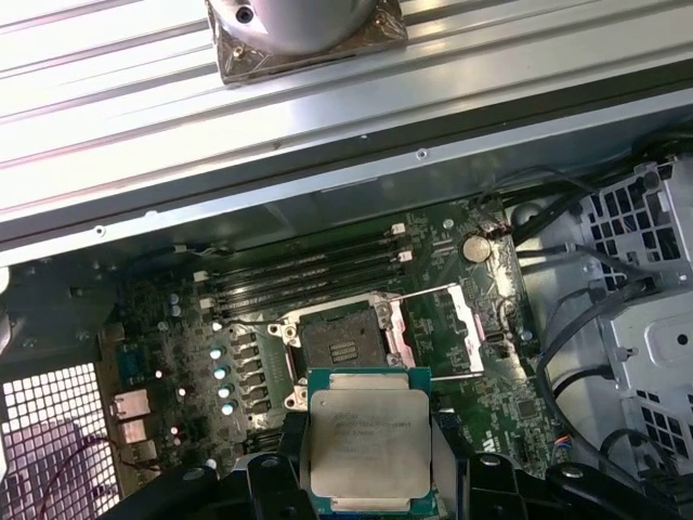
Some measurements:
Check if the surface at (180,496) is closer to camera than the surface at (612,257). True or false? true
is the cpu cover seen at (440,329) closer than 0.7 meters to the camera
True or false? true
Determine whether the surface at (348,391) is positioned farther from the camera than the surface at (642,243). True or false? false
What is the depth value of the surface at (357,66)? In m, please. roughly 0.357 meters
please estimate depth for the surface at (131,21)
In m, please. roughly 0.366 meters
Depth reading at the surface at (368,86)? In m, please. roughly 0.355 meters
